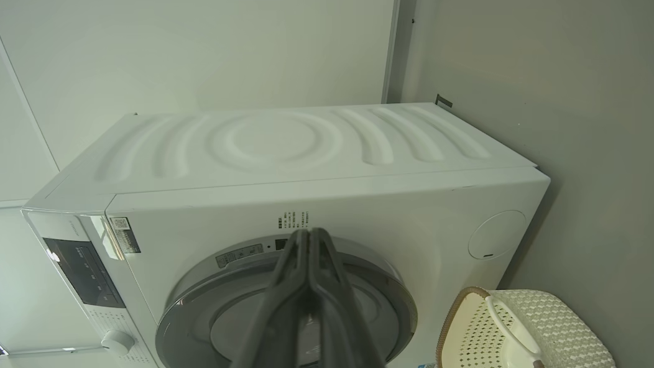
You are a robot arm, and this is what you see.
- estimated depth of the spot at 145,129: 0.615 meters
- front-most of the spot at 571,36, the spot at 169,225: the spot at 169,225
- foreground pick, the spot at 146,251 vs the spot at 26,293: the spot at 146,251
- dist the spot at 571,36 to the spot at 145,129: 0.767 meters
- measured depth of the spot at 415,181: 0.482 meters
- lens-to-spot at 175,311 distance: 0.434 meters
